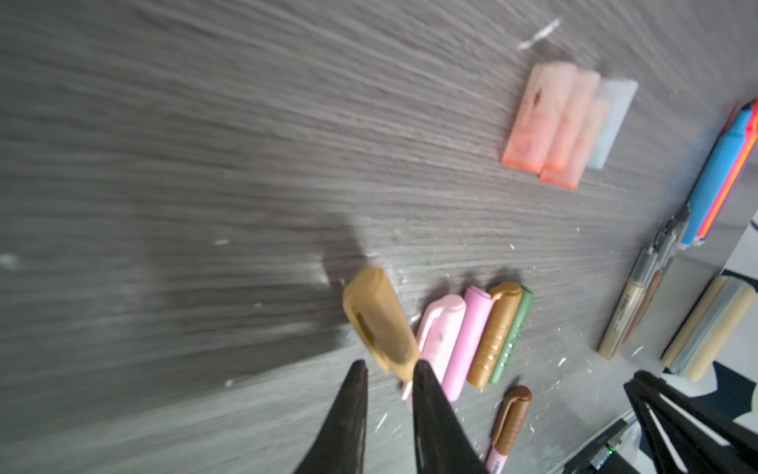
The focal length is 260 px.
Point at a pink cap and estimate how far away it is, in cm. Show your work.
Pixel: (435, 336)
Edge pixels: (418, 328), (455, 341)
Apparent size = √((455 − 418)² + (341 − 328)²) = 39 px
True size ≈ 1.7 cm
Distance from the camera = focal length × true size / apparent size = 260 × 1.7 / 39 = 11.3 cm
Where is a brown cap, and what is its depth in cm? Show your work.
Pixel: (506, 293)
Edge pixels: (474, 386), (509, 281)
Apparent size = √((509 − 474)² + (386 − 281)²) = 111 px
True size ≈ 5.8 cm
Distance from the camera = focal length × true size / apparent size = 260 × 5.8 / 111 = 13.6 cm
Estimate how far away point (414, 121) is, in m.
0.087
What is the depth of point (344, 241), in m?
0.089
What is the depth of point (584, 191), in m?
0.153
